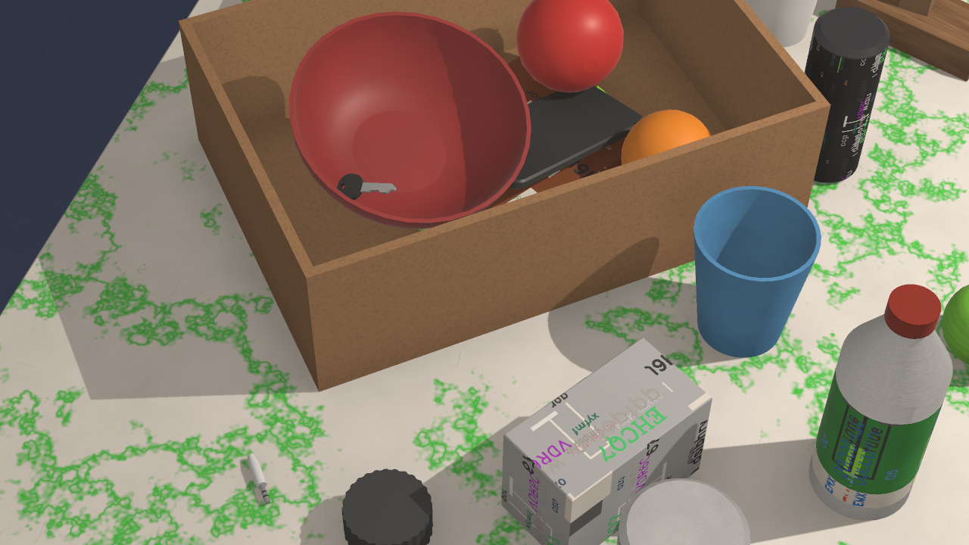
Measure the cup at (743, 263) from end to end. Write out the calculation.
True size ~ 11.5 cm
Edge pixels: (707, 343), (777, 191)
Size in pixels = sqrt((777 - 707)**2 + (343 - 191)**2) = 167 px
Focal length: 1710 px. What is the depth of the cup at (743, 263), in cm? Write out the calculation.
Depth = focal length * true size / size in pixels = 1710 * 11.5 / 167 = 117.8 cm
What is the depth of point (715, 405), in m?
1.15
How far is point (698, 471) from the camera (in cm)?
111.8
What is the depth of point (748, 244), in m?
1.18
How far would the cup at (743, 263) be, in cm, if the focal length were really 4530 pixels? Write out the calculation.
Depth = focal length * true size / size in pixels = 4530 * 11.5 / 167 = 311.9 cm
